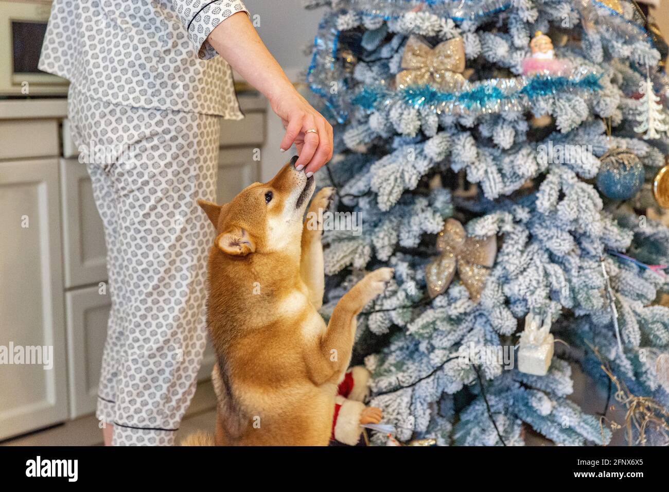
3D dist the gold ornament near (461, 260) to the doll ornament with pink dress near (544, 59)	0.42m
the gold ornament near (461, 260) real width	0.12m
the santa claus plush toy near (352, 408) distance from the small gift box ornament near (535, 346)	0.37m
longest side of the small gift box ornament near (535, 346)	0.11m
grip width for the glitter blue bauble	0.09m
the blue tinsel garland near (479, 94) z-depth	1.87m
width of the doll ornament with pink dress near (544, 59)	0.09m
